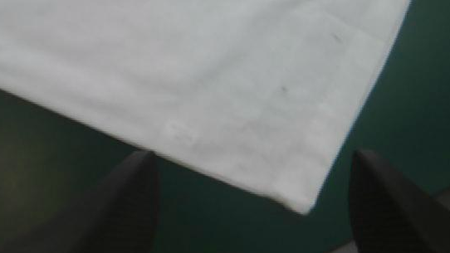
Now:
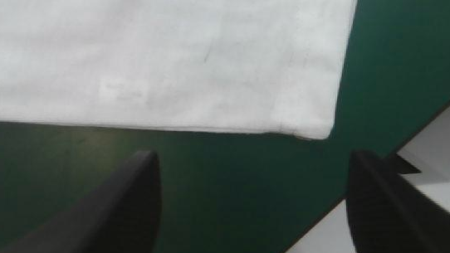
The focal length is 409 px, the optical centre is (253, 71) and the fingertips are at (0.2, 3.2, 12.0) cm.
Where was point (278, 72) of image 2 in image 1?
[288, 155]
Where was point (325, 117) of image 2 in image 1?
[309, 197]
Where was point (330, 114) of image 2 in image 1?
[313, 196]
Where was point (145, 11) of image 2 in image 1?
[217, 85]
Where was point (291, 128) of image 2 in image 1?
[283, 198]
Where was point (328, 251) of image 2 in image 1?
out of view
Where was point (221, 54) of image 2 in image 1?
[254, 130]
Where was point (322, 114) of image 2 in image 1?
[308, 194]
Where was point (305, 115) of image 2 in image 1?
[296, 192]
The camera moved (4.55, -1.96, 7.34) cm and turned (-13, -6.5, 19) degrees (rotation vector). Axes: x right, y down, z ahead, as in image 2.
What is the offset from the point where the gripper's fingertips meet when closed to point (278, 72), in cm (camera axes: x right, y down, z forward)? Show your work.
In image 1: (288, 155)
Lens distortion: small
With the camera's turn undone = (288, 155) rotated by (13, 6.5, -19) degrees = (344, 40)
Shift in x = 344 − 278 = 66 px
Pixels from centre = 344 − 253 = 91 px
Depth = (focal length × move right − pixels from centre × move ahead) ÷ shift = (409 × 4.55 − 91 × 7.34) ÷ 66 = (1860.95 − 667.94) ÷ 66 = 1193.01 ÷ 66 = 18.1 cm
Right of the camera = (x − centre x) × depth ÷ focal length = (278 − 253) × 18.1 ÷ 409 = 1.1 cm
Down from the camera = (y − centre y) × depth ÷ focal length = (72 − 71) × 18.1 ÷ 409 = 0.0 cm
Offset = (right, down, depth) − fingertips = (1.1, 0.0, 18.1) − (0.2, 3.2, 12.0) = (0.9, -3.2, 6.1) cm
Would the fingertips close on that exact spot? no
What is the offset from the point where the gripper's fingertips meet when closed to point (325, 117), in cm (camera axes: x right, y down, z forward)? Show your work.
In image 1: (309, 197)
Lens distortion: small
With the camera's turn undone = (309, 197) rotated by (13, 6.5, -19) degrees = (376, 72)
Shift in x = 376 − 325 = 51 px
Pixels from centre = 376 − 253 = 123 px
Depth = (focal length × move right − pixels from centre × move ahead) ÷ shift = (409 × 4.55 − 123 × 7.34) ÷ 51 = (1860.95 − 902.82) ÷ 51 = 958.13 ÷ 51 = 18.8 cm
Right of the camera = (x − centre x) × depth ÷ focal length = (325 − 253) × 18.8 ÷ 409 = 3.3 cm
Down from the camera = (y − centre y) × depth ÷ focal length = (117 − 71) × 18.8 ÷ 409 = 2.1 cm
Offset = (right, down, depth) − fingertips = (3.3, 2.1, 18.8) − (0.2, 3.2, 12.0) = (3.1, -1.1, 6.8) cm
Would the fingertips close on that exact spot? no
